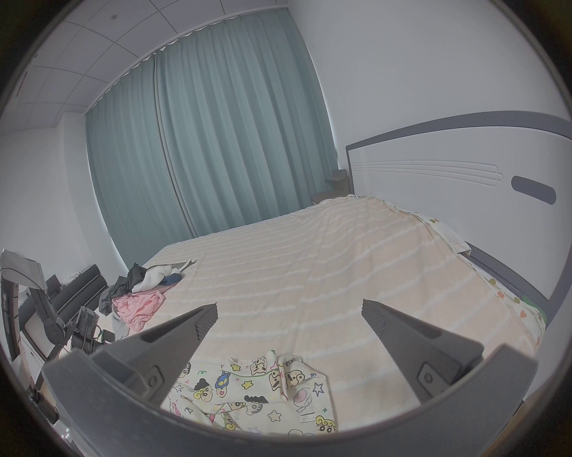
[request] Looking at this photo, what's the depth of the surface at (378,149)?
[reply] Approx. 771 millimeters.
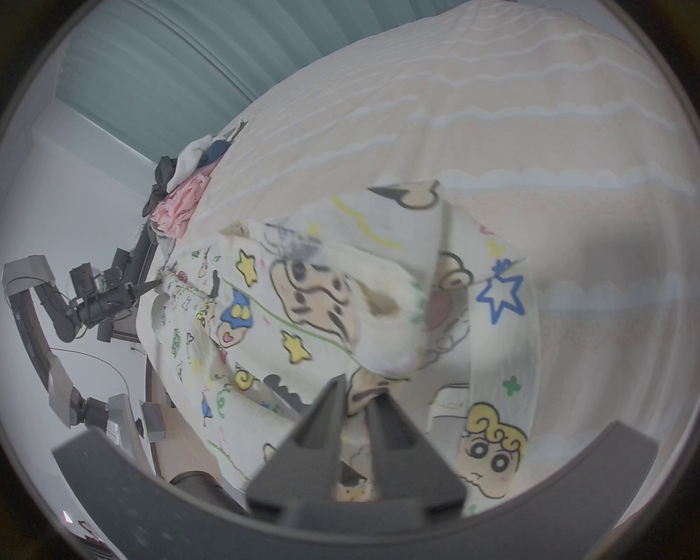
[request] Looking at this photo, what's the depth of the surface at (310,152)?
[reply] Approx. 201 millimeters.
